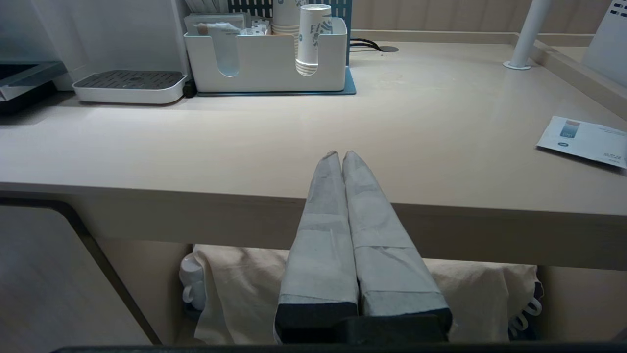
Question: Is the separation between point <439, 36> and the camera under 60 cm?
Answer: No.

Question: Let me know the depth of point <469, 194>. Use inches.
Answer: Approx. 14.0 in.

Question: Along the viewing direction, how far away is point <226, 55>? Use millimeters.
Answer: Approx. 543 mm.

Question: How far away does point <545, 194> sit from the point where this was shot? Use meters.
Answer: Approx. 0.357 m.

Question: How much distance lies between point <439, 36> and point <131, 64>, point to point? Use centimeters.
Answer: Approx. 75.0 cm.

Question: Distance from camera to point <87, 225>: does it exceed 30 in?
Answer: No.

